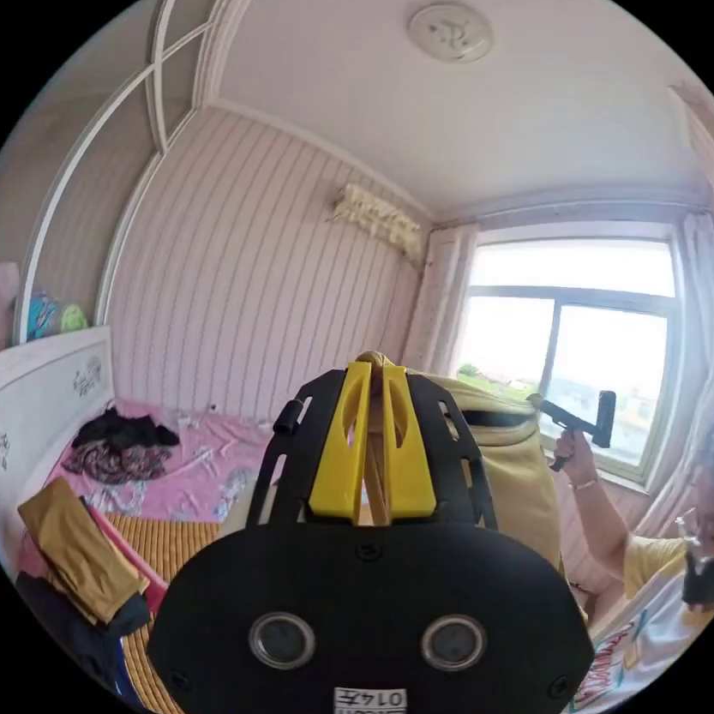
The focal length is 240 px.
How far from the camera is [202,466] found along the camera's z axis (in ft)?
4.174

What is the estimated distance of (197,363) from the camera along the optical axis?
2033 mm

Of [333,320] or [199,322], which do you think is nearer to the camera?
[199,322]

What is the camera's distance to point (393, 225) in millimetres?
2864

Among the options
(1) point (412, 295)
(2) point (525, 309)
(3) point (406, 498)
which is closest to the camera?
(3) point (406, 498)

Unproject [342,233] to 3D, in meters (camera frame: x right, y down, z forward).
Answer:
(-0.189, -1.423, 2.600)

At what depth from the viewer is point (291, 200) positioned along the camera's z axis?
222.4 centimetres

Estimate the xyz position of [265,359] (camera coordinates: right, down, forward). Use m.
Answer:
(-0.935, 0.023, 2.378)

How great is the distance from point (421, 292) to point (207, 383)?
2884 millimetres

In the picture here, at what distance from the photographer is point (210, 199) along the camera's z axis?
1802 mm

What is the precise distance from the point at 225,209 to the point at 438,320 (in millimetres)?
2726

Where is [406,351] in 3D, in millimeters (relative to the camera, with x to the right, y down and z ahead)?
(673, -73, 3240)

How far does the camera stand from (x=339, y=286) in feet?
8.810

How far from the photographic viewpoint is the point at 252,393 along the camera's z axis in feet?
7.682

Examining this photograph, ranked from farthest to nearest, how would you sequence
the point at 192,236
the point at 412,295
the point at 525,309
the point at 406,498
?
the point at 412,295
the point at 525,309
the point at 192,236
the point at 406,498

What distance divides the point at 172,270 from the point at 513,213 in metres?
3.913

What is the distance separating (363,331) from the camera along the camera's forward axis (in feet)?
9.666

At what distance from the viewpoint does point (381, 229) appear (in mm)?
2798

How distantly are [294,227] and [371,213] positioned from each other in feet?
3.250

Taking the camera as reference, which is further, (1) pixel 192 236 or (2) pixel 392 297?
(2) pixel 392 297

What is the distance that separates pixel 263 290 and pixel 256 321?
0.318 m

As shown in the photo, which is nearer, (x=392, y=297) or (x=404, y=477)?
(x=404, y=477)

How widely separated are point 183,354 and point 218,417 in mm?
670
